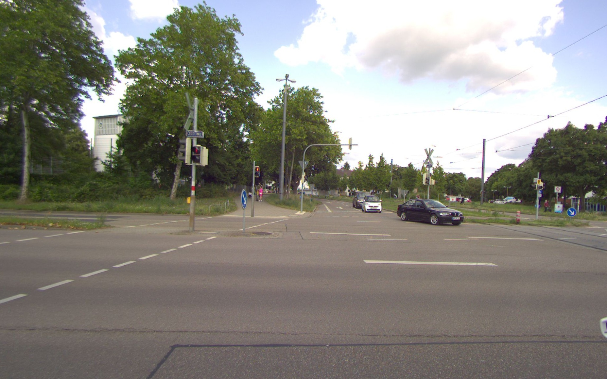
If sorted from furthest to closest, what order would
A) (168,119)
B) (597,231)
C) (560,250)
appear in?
(168,119) → (597,231) → (560,250)

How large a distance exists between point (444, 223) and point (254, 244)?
12.0m

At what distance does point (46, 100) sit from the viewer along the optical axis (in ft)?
70.7

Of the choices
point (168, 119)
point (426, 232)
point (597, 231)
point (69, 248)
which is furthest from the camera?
point (168, 119)

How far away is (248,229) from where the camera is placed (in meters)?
11.3

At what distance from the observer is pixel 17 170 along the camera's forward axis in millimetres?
24276

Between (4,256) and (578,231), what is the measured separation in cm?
2073

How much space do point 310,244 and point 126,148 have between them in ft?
89.5

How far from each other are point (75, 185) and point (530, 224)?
3265cm

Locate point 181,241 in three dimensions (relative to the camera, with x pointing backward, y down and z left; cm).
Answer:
(-844, 131, 321)

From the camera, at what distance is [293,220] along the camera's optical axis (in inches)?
649

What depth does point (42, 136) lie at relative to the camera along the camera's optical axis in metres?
25.2

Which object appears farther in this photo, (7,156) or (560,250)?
(7,156)

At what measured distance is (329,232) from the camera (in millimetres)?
11333

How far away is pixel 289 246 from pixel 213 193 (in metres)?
26.5

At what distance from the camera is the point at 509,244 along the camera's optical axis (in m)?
9.97

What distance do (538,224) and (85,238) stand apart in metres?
22.0

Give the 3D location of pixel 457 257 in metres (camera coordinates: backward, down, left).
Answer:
(-7.60, 1.54, -3.63)

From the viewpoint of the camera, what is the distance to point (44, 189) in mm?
23171

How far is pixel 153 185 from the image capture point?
29.6 metres

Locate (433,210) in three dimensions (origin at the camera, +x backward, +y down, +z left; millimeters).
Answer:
(-17727, 1097, -7170)

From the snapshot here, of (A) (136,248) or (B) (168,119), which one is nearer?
(A) (136,248)
